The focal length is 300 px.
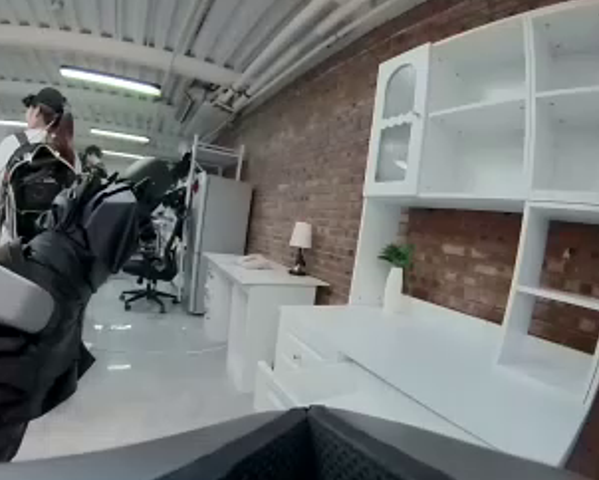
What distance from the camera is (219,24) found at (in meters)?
2.653

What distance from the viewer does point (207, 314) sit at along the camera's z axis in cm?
260.9

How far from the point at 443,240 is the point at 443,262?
0.335 ft

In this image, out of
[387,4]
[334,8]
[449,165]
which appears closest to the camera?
[449,165]

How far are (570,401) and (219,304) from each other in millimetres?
2361

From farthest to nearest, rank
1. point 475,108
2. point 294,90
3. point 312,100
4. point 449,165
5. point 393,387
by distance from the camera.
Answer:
1. point 294,90
2. point 312,100
3. point 449,165
4. point 475,108
5. point 393,387

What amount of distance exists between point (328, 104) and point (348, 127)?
15.81 inches

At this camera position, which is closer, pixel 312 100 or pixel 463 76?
pixel 463 76

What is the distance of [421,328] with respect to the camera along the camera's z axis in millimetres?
1106

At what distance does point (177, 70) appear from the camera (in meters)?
3.298

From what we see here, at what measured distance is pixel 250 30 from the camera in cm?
271.8

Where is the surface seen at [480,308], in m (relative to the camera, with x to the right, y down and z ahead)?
(0.754, 0.278, 1.105)

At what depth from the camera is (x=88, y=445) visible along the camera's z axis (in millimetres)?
1084

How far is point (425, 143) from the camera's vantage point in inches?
43.06

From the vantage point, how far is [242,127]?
158.36 inches

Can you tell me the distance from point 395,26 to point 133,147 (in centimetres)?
501.0

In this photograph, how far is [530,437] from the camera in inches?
16.53

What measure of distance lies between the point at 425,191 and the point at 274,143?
7.348ft

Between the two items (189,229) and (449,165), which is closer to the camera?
(449,165)

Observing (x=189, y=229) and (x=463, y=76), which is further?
(x=189, y=229)

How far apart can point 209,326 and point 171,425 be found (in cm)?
121.9

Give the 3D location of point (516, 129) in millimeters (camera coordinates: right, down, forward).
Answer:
(829, -436, 971)

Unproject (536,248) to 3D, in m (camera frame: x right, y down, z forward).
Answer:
(0.758, 0.019, 0.807)
